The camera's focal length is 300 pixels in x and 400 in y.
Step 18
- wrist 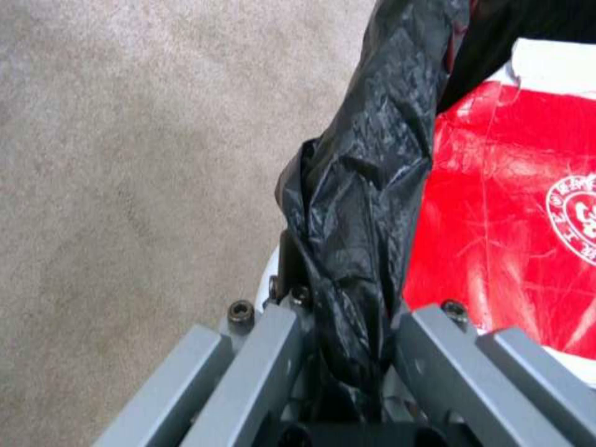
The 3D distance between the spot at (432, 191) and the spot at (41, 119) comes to 55 centimetres.
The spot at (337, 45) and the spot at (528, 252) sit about 75 centimetres from each other.
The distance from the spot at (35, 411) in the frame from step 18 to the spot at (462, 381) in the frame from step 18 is 47 centimetres.
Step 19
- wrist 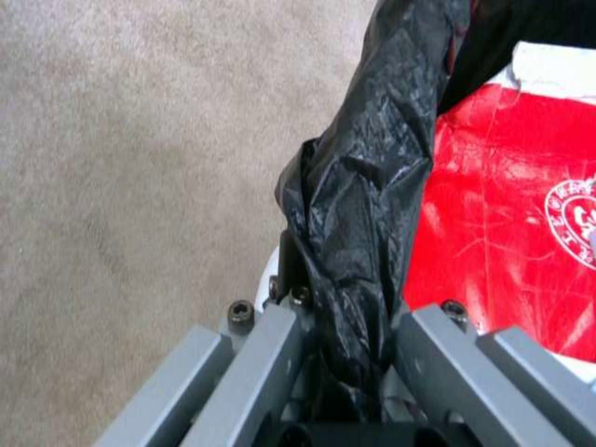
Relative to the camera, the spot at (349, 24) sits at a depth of 77 centimetres.
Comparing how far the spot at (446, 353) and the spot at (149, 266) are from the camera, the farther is the spot at (149, 266).
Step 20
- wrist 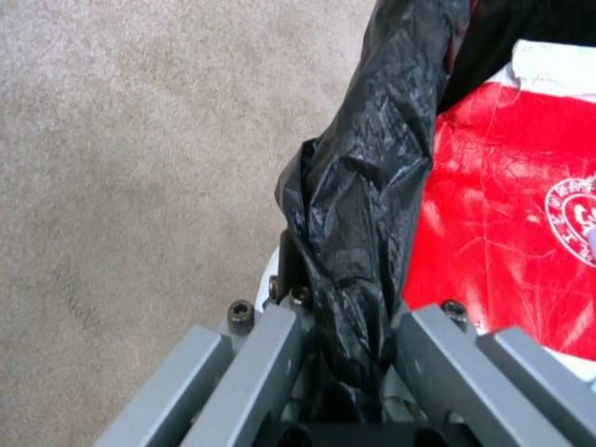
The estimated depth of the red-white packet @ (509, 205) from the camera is 13 centimetres.
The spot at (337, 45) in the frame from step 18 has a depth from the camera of 78 centimetres.
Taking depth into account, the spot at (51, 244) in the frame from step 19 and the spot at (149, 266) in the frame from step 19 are 12 centimetres apart.
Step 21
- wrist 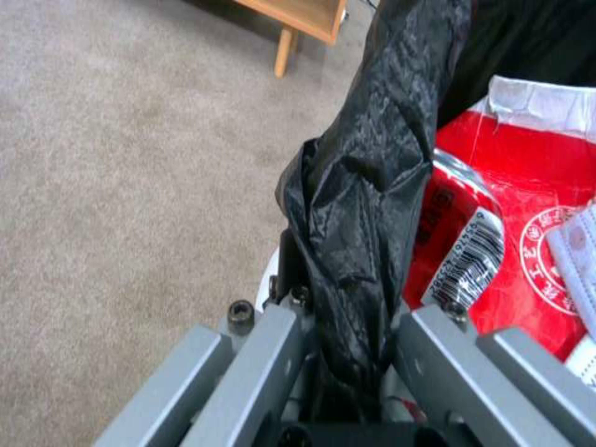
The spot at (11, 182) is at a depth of 57 centimetres.
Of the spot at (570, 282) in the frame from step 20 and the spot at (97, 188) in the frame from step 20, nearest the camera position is the spot at (570, 282) in the frame from step 20.
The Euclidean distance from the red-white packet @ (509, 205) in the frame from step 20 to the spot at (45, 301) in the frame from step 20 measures 48 centimetres.
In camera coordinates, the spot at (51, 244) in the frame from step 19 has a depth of 39 centimetres.
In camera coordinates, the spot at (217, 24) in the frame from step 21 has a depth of 109 centimetres.
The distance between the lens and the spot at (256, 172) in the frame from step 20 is 54 centimetres.
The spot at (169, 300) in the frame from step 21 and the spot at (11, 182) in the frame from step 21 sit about 36 centimetres from each other.
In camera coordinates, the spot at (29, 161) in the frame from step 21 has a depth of 60 centimetres.
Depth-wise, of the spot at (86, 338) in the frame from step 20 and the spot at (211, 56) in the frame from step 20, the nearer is the spot at (86, 338) in the frame from step 20.
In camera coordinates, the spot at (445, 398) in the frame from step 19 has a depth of 7 centimetres.
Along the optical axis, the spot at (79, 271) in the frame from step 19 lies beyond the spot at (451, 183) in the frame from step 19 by 25 centimetres.
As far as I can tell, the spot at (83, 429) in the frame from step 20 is 35 centimetres from the camera.
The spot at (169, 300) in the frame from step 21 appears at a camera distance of 54 centimetres.
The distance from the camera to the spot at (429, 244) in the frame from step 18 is 13 centimetres.
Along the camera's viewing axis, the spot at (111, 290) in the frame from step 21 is 52 centimetres out.
